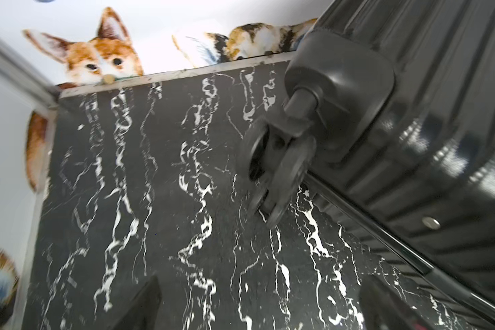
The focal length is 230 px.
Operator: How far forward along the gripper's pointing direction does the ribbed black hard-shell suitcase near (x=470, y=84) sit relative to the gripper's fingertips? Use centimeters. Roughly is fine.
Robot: About 8 cm, forward only.
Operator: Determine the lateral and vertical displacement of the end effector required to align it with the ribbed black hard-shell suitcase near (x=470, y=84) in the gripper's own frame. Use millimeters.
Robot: To line the gripper up with the ribbed black hard-shell suitcase near (x=470, y=84) in its own frame, it should move 124 mm to the right and 65 mm up.
